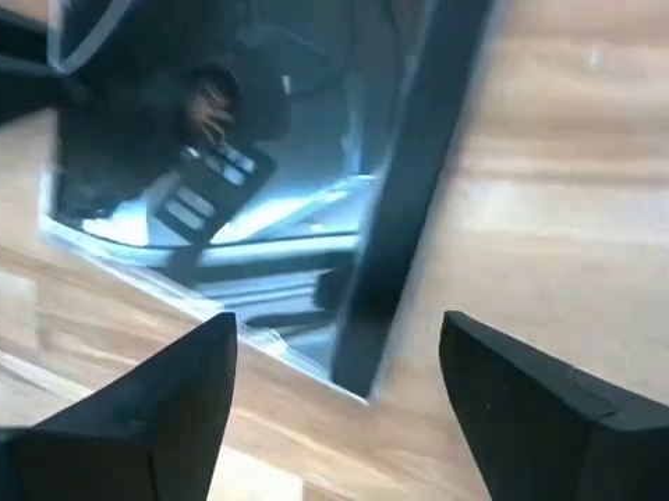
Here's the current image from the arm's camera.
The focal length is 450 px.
1. Between pixel (x=459, y=297) and the case near (x=194, y=181), which is at greater depth? Tell me briefly.
The case near (x=194, y=181) is further.
2. So how much further back is pixel (x=283, y=446) than pixel (x=429, y=38), then? No need to be exact. Tell me briefly.
Roughly 4 cm farther from the camera.
3. the depth at pixel (x=357, y=420)? No need to be exact. Tell me briefly.
Its depth is about 13 cm.
